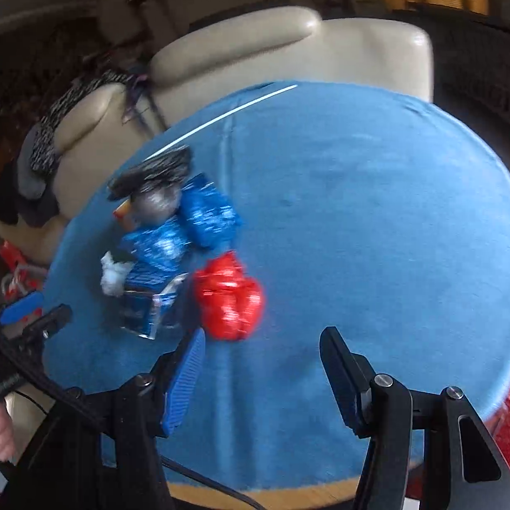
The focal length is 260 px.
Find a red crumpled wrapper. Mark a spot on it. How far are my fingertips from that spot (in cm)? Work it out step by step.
Where the fingertips would meet: pixel (262, 332), depth ≈ 12.9 cm
Red crumpled wrapper: pixel (229, 298), depth ≈ 20.6 cm
Forward = object depth - fingertip depth = 20.6 - 12.9 = 7.7 cm
Right of the fingertips ≈ -2.6 cm
Down from the fingertips ≈ -0.7 cm
Straight-line distance = √(forward² + right² + down²) = √(7.7² + (-2.6)² + (-0.7)²) = 8.2 cm
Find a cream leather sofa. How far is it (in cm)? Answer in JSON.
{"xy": [256, 48], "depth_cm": 52.2}
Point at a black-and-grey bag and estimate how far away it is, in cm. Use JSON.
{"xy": [156, 181], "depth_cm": 21.9}
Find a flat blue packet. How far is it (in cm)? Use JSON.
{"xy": [150, 306], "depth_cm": 19.3}
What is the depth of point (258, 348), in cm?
21.1
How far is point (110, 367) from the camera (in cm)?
23.9
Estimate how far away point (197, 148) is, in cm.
48.7
